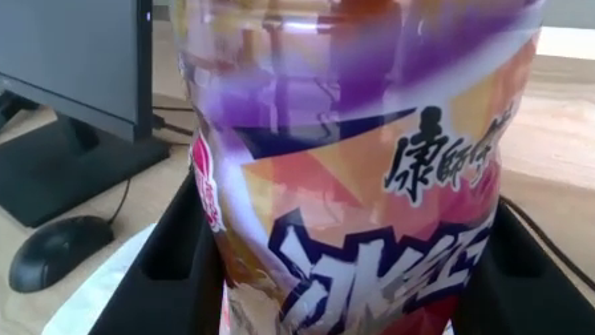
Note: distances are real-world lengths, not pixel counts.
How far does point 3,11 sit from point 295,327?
1.721 ft

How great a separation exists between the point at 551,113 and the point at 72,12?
44.3 cm

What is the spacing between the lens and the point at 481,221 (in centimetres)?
7.8

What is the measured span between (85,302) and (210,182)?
23.9cm

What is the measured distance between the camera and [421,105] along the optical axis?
0.06 m

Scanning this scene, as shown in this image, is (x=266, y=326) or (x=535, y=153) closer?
(x=266, y=326)

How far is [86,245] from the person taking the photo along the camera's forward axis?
1.281 ft

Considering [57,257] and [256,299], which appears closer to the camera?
[256,299]

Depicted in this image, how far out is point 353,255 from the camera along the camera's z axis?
0.07 metres

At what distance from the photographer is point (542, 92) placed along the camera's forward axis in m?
0.41

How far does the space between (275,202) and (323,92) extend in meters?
0.02

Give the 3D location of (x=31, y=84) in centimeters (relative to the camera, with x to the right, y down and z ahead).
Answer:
(-27.8, -8.7, 45.4)

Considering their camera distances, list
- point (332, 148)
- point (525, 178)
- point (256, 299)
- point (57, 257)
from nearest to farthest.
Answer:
point (332, 148), point (256, 299), point (57, 257), point (525, 178)

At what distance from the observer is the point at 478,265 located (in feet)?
0.28

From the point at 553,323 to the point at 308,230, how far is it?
4.3 cm

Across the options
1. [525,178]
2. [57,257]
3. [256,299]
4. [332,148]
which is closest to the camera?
[332,148]

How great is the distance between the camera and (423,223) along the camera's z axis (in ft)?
0.23

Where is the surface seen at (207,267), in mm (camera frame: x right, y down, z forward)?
(-18, 20, 88)

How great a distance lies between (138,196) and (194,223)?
1.339ft

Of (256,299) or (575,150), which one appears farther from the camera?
(575,150)

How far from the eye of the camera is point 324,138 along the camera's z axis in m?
0.06

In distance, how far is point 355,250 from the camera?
0.235 feet

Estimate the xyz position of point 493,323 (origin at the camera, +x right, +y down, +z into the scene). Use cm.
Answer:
(3.4, 2.7, 7.6)
